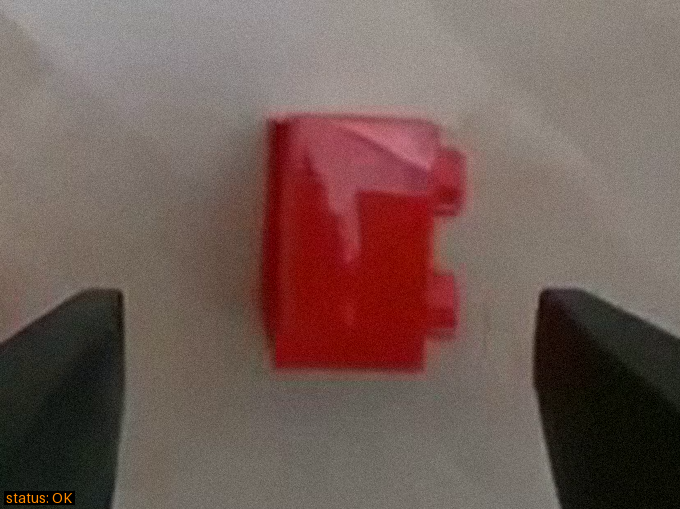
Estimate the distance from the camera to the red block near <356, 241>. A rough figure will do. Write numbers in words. Thirteen centimetres
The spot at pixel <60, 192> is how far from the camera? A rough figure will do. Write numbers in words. Sixteen centimetres
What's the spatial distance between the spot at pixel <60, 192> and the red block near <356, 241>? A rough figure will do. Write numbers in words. Five centimetres
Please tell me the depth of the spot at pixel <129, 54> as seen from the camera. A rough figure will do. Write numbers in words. Fifteen centimetres
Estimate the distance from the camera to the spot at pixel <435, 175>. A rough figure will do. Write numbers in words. Thirteen centimetres
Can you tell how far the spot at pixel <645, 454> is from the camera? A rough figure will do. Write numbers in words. Nine centimetres
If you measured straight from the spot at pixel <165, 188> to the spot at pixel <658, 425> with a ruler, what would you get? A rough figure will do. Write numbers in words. Nine centimetres
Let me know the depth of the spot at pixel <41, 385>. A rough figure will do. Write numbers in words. Eight centimetres
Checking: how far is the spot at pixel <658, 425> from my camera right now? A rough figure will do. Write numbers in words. Eight centimetres
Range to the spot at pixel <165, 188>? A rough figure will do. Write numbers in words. Sixteen centimetres
